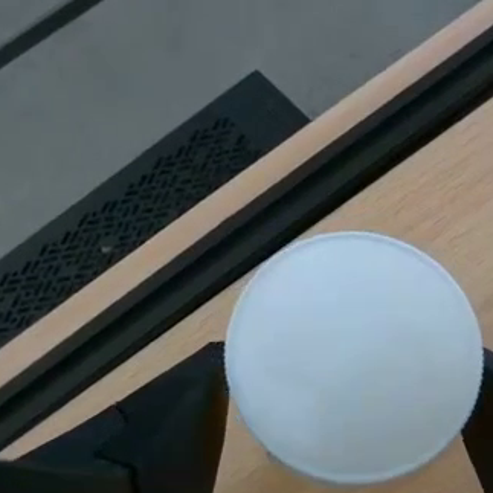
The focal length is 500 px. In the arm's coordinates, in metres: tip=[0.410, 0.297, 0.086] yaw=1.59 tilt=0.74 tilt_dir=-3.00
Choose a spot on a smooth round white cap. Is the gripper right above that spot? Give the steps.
Smooth round white cap: at (353, 356)
Spot straight below the gripper: (338, 365)
Error right in the picture ≈ 0.003 m
Error up in the picture ≈ -0.005 m
Picture right, in the arm's axes = (cos(yaw), sin(yaw)) = (cos(1.59), sin(1.59)) = (-0.019, 1.000)
Picture up, in the arm's axes = (-sin(yaw), cos(yaw)) = (-1.000, -0.019)
Move = error right × picture right + error up × picture up = 0.003 × (-0.019, 1.000) + (-0.005) × (-1.000, -0.019) = (0.005, 0.003) m
New position = tip + move = (0.410, 0.297) + (0.005, 0.003) = (0.415, 0.300) m
Distance to move = √(0.005² + 0.003²) = 0.006 m
Lined up (within 0.02 m)? 0.006 < 0.02, so yes
